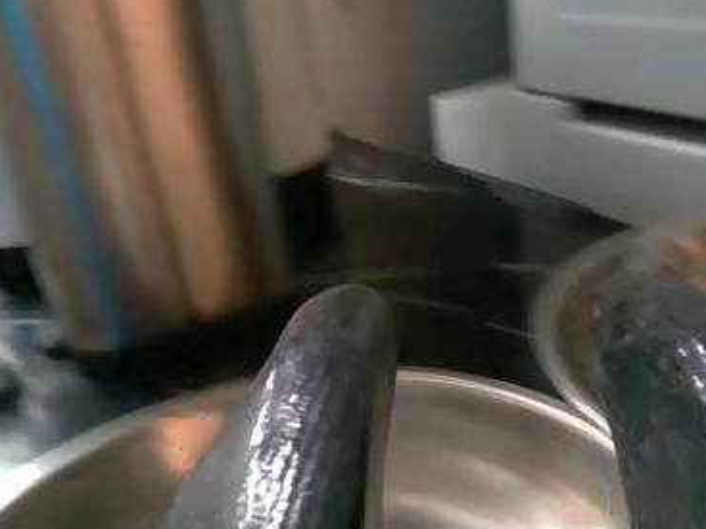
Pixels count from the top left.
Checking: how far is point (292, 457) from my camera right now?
roughly 6 cm
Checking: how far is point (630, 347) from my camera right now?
roughly 8 cm
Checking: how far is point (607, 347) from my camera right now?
roughly 8 cm
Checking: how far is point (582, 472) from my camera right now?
roughly 18 cm
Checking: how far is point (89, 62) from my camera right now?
roughly 29 cm
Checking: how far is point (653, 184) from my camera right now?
roughly 42 cm
